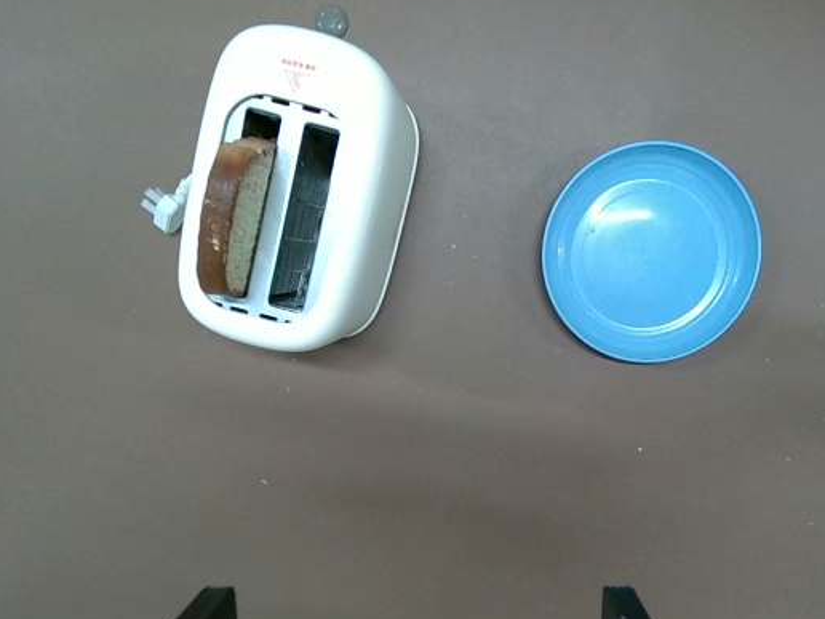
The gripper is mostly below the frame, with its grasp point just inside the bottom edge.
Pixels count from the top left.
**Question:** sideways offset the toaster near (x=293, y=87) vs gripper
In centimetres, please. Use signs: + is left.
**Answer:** +10.2

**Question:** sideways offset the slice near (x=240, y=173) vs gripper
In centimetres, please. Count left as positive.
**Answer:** +12.7

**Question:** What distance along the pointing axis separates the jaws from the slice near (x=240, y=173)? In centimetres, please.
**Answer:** 23.3

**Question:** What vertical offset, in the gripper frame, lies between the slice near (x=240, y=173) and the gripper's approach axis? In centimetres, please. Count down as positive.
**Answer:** -16.1

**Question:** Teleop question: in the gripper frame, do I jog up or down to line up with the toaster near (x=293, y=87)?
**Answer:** up

